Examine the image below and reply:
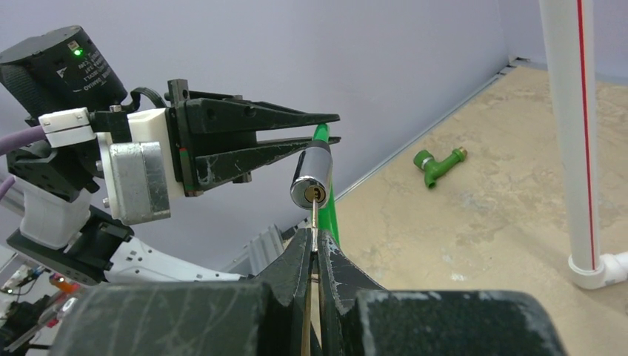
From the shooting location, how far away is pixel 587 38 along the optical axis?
0.20 meters

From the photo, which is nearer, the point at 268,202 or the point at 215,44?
the point at 215,44

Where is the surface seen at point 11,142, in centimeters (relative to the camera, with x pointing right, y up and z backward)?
(-14.3, 1.9, -14.8)

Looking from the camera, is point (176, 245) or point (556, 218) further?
point (176, 245)

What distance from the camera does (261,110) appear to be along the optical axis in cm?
23.8

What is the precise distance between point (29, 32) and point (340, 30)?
20.95 inches

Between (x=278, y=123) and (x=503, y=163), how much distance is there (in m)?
0.51

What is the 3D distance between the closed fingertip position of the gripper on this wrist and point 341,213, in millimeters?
590

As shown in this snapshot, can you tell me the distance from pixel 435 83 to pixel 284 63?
0.38 m

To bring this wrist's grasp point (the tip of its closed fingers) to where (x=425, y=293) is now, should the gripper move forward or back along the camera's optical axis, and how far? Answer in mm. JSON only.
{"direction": "back", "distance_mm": 115}

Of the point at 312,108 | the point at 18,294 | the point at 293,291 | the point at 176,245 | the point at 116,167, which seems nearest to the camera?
the point at 293,291

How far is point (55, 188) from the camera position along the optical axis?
285mm

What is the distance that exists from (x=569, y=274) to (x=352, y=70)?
53.2 cm

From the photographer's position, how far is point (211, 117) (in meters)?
0.21

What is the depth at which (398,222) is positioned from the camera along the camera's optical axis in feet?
2.06

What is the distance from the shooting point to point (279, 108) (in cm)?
28.9

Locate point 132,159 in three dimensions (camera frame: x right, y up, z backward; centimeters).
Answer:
(-9.2, 1.1, -15.7)

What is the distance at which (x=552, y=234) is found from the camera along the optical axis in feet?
1.52

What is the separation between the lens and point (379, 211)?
26.62 inches

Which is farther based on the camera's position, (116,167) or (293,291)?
(116,167)

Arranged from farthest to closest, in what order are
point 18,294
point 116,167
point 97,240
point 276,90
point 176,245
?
1. point 18,294
2. point 176,245
3. point 276,90
4. point 97,240
5. point 116,167

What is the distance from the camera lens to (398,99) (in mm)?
775

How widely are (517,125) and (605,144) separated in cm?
14.9

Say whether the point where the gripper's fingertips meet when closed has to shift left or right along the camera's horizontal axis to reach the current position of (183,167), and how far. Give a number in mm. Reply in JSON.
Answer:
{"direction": "left", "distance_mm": 89}

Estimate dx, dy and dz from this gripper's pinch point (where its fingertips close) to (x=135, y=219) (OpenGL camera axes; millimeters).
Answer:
(-91, 8, -13)

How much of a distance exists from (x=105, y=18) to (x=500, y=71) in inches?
33.60

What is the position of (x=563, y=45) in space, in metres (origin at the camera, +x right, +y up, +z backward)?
(0.155, 0.087, -0.201)
